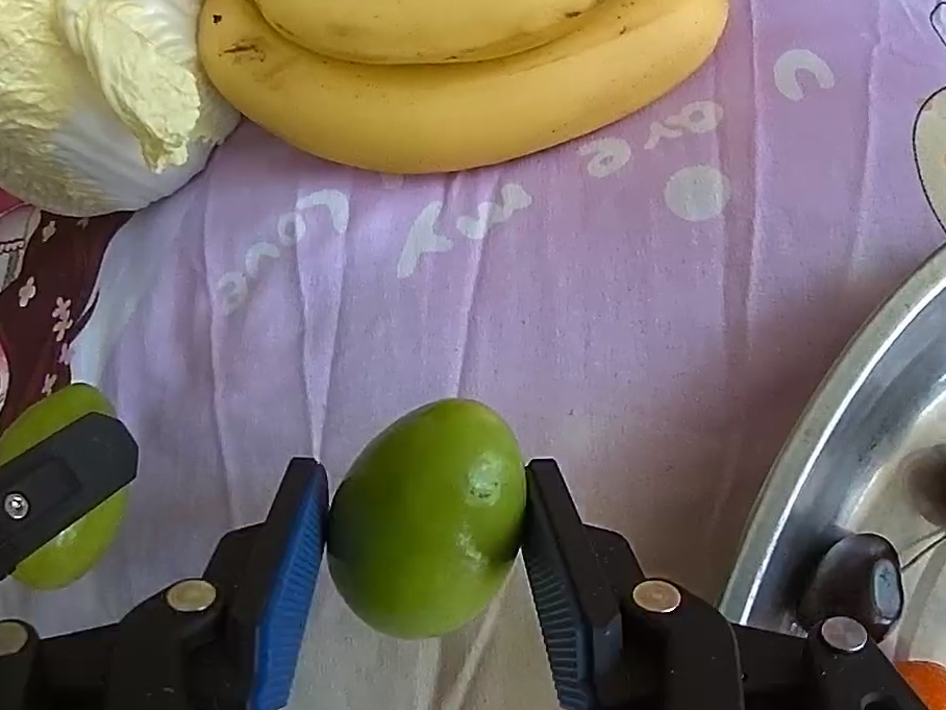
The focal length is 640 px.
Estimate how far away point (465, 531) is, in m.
0.103
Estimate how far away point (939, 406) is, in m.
0.126
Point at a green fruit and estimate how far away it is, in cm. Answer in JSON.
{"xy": [429, 510], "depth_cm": 10.4}
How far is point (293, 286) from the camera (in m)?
0.208
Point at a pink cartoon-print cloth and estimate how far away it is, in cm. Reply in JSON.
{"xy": [625, 341], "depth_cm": 16.4}
